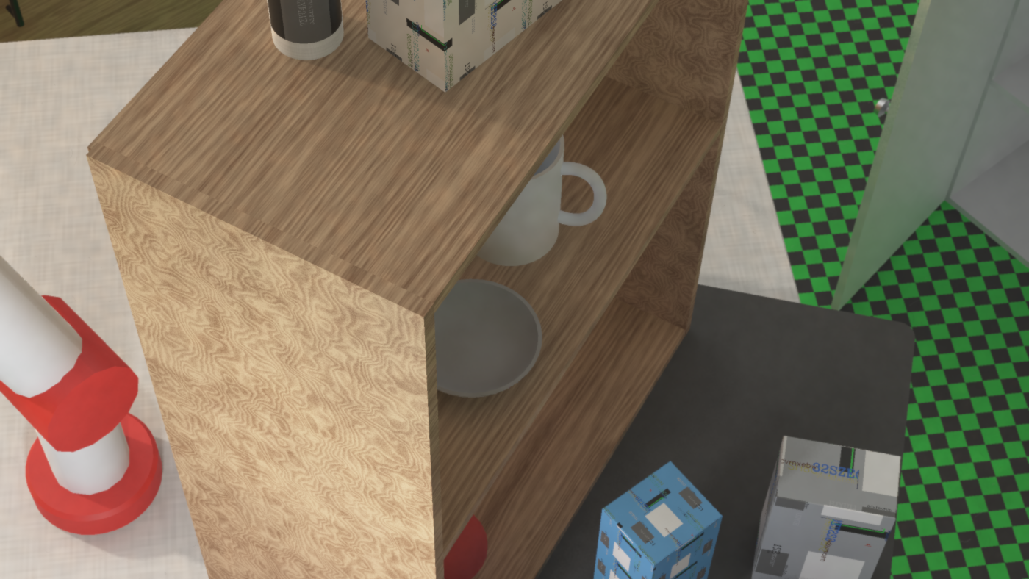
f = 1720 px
Judging by eye, the surface at (x=486, y=42) is 1.07 m from the camera.
The distance between the lens and the bowl at (x=484, y=339) is 1.34 m.
Relative to the camera, the surface at (x=835, y=545) sits at a depth of 1.50 m.
Judging by eye, the box at (x=826, y=512) is 1.45 m from the camera.
The Euclidean distance from the box at (x=826, y=512) to the surface at (x=550, y=383) measures 0.30 m.
The difference in camera distance, the surface at (x=502, y=227) minus the surface at (x=419, y=433), is 0.26 m.
